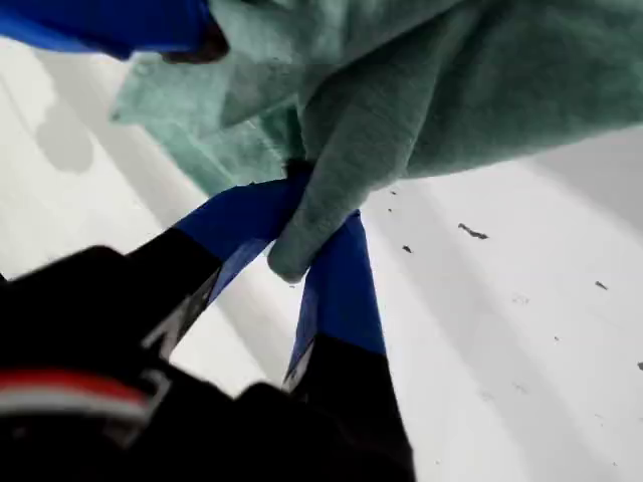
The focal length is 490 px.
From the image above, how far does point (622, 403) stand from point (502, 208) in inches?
3.75

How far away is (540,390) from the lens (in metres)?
0.222

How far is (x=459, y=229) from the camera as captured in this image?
0.203 meters

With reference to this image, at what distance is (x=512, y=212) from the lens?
7.30 inches

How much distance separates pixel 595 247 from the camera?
0.172 m

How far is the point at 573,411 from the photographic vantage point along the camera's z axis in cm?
21.7

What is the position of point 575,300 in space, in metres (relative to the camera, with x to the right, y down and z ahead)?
(0.097, 0.023, 0.188)

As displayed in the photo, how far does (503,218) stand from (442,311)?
6.2 cm

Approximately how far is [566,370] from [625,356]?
2.5 cm

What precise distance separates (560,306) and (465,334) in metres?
0.049

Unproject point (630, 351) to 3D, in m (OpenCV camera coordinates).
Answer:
(0.117, 0.042, 0.187)

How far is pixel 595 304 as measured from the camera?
0.184 metres

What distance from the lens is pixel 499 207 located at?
0.616ft

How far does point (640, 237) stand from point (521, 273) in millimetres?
45

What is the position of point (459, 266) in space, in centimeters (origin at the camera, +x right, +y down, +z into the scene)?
(6.1, 1.1, 21.3)

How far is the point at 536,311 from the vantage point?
0.202 m

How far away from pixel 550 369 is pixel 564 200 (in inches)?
3.21

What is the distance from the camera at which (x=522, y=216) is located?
0.184m
